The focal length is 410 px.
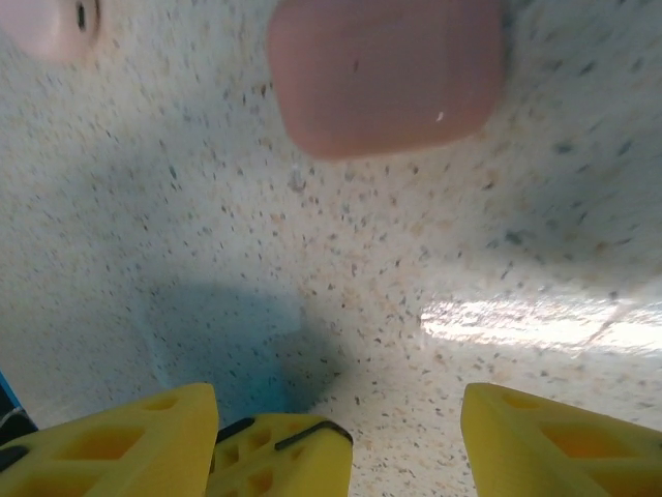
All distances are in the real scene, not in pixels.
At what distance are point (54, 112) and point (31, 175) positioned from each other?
57 millimetres

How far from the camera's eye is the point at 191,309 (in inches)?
8.09

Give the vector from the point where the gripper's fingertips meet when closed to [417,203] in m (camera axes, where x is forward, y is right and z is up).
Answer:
(0.030, 0.024, 0.050)

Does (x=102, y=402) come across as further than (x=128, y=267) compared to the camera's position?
Yes

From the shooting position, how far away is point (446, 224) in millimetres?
121

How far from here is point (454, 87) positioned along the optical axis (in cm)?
8.8

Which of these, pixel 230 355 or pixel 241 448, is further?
pixel 230 355

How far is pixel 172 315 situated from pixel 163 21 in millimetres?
140

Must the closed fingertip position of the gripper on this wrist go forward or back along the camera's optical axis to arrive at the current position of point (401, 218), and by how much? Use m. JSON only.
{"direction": "forward", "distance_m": 0.035}

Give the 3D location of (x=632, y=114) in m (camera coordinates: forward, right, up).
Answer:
(0.090, 0.067, 0.031)

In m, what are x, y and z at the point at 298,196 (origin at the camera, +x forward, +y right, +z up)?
(0.145, -0.012, 0.020)

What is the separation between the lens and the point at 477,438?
0.084 metres

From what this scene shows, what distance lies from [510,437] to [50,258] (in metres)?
0.293

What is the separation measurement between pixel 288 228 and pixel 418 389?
0.256 feet

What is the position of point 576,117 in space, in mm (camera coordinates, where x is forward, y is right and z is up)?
(95, 58, 32)

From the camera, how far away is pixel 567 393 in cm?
12.3

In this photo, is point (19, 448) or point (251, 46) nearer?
point (19, 448)

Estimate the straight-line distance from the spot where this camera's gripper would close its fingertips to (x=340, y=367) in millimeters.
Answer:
76

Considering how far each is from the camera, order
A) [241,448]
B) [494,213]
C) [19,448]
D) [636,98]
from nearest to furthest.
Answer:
[19,448]
[636,98]
[494,213]
[241,448]

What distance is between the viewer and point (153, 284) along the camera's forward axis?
0.214m

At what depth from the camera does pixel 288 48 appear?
0.337 ft

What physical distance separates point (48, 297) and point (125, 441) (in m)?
0.278

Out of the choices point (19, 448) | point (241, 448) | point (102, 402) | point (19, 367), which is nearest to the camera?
point (19, 448)

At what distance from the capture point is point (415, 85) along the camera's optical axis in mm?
91

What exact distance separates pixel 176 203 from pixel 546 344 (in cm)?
15.4

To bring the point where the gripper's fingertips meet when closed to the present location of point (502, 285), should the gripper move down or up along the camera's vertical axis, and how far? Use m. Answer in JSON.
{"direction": "up", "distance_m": 0.025}

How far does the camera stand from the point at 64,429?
0.228 ft
